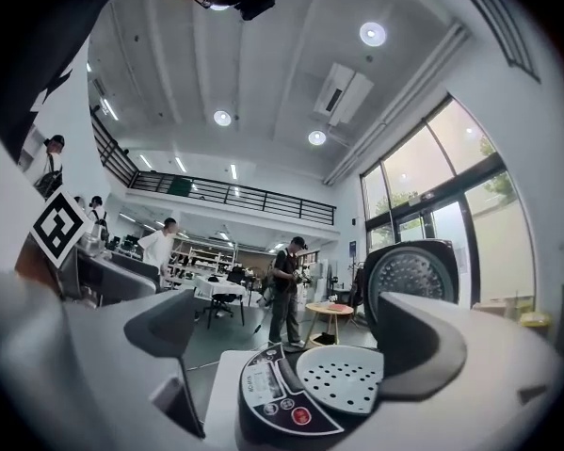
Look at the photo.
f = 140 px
Query: Could you tell me how far apart pixel <233, 107> and pixel <240, 136> really are, in m? Digits only.
Result: 1.15
Query: Could you tell me how far apart pixel <330, 137> and pixel <403, 155> really are, in m? Digits only.
Result: 2.56
Query: Could you tell me how far apart pixel <279, 243> and pixel <301, 169> really are, in m? Digits only.
Result: 3.27
Query: Could you check if pixel <301, 169> is closer to the camera than 3 metres? Write 1 for yes and 0 for no.
Result: 0
Query: Is it pixel <403, 155> or pixel <240, 136> that's farther from the camera?
Result: pixel <240, 136>
Query: pixel <321, 119> vs pixel <279, 243>, which is further away
Result: pixel <279, 243>
